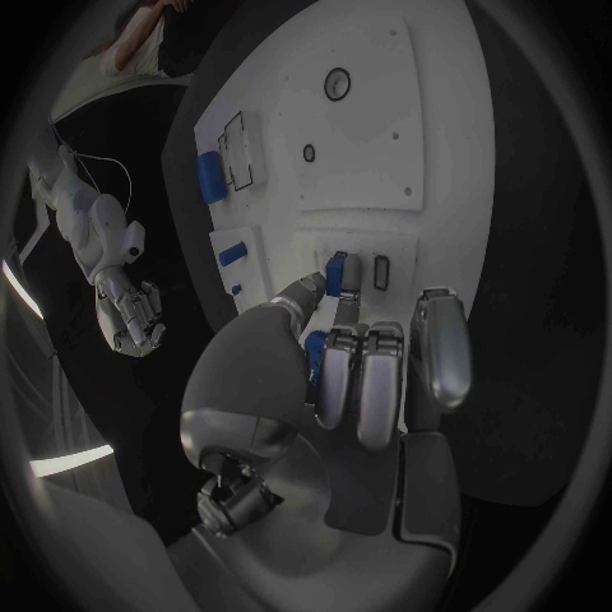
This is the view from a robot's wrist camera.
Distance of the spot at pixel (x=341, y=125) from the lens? 3.9 in.
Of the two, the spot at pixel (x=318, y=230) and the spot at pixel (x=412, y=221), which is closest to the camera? The spot at pixel (x=412, y=221).
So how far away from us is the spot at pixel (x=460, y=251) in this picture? 3.5 in.
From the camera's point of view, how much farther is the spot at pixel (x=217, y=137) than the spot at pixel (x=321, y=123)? 3.0 in.
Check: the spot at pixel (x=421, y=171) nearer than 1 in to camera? No.
